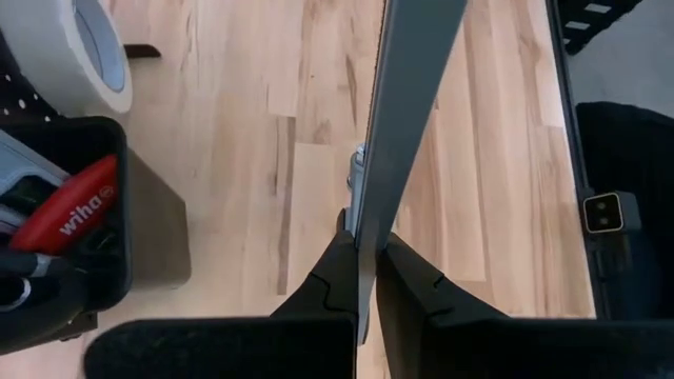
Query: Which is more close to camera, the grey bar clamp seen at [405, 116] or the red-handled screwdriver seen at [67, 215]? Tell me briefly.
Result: The grey bar clamp is nearer the lens.
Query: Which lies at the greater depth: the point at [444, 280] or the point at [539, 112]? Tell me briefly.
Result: My answer is the point at [539, 112].
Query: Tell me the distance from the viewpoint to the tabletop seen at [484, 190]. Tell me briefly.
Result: 41.6 cm, roughly.
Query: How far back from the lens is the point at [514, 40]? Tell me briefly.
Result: 48.8 cm, roughly.
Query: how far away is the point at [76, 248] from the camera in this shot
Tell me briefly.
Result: Close to 18.8 cm.
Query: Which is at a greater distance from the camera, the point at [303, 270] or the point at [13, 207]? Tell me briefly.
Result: Looks like the point at [303, 270].
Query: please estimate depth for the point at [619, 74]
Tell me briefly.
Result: The depth is 167.1 cm.
